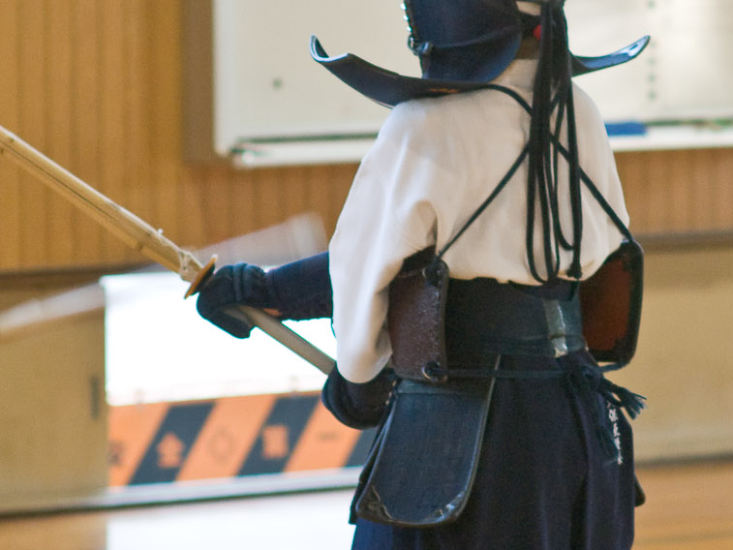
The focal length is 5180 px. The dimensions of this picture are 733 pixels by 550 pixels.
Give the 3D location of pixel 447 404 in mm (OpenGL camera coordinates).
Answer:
(106, -169, -6749)

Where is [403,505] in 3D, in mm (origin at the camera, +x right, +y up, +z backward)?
(47, -298, -6671)

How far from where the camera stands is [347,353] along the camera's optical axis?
22.3 ft

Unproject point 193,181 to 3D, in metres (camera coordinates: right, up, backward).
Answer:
(-0.57, 0.31, -17.07)

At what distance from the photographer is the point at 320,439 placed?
18.7 meters

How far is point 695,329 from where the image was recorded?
19.1 metres

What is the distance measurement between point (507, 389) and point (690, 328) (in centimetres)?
1241

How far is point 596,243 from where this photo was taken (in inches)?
269

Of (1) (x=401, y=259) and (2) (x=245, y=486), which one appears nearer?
(1) (x=401, y=259)

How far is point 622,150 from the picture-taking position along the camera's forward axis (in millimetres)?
18524

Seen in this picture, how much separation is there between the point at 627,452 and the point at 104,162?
9802mm

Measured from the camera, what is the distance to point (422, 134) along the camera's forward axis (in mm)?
6667

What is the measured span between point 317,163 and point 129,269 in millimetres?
791

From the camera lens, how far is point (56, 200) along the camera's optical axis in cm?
1653

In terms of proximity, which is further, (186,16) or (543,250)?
(186,16)

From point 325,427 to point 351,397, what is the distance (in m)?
11.7

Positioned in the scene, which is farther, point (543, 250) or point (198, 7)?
point (198, 7)

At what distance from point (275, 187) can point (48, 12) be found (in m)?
1.30

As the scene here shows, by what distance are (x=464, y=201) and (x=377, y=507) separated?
1.37 feet

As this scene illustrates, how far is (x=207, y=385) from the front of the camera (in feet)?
59.2

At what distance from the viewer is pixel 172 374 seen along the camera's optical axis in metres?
17.9
